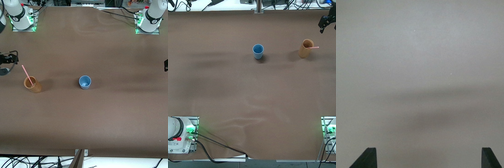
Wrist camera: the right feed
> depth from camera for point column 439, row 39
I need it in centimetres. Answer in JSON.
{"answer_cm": 54.7}
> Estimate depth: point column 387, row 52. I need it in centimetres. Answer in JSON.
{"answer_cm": 56.7}
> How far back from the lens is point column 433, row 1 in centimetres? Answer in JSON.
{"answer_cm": 52.9}
